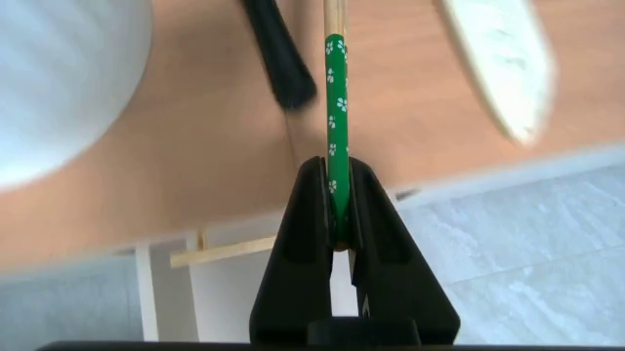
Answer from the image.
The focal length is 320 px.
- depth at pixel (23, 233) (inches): 5.5
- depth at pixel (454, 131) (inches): 5.9
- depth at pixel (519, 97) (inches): 6.1
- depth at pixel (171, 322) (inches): 17.7
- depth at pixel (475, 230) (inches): 36.1
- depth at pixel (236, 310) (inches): 21.4
